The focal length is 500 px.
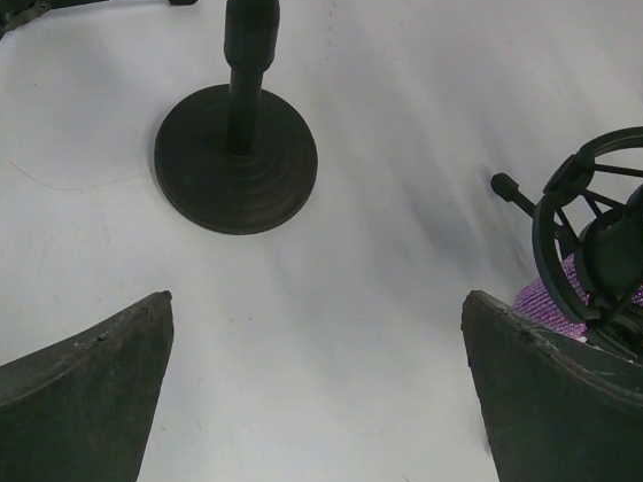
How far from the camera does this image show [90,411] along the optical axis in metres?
0.096

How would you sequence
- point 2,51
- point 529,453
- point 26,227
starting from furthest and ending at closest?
point 2,51 → point 26,227 → point 529,453

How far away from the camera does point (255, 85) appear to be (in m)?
0.257

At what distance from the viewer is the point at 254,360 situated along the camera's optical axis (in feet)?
0.999

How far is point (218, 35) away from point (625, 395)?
37.5 cm

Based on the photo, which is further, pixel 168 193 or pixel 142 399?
pixel 168 193

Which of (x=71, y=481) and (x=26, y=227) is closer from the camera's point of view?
(x=71, y=481)

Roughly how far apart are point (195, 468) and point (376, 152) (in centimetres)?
24.4

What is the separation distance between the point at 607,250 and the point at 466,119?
0.233 m

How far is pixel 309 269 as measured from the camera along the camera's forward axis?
331mm

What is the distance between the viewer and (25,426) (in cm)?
7.5

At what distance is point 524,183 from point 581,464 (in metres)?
0.341

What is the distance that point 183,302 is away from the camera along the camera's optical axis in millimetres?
307

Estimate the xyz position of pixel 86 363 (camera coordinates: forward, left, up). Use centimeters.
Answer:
(9.4, 4.5, -2.3)

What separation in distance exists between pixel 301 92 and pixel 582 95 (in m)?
0.255

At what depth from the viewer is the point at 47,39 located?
1.135ft

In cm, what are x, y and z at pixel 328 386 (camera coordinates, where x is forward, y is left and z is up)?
(30.9, -0.5, -9.1)

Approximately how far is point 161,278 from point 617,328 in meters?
0.246

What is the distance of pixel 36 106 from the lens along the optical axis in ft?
1.078

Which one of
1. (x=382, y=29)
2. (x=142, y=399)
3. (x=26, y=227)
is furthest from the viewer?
(x=382, y=29)

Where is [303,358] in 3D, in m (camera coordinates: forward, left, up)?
(0.311, 0.011, -0.074)

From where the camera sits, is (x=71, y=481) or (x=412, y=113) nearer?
(x=71, y=481)

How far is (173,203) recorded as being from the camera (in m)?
0.319
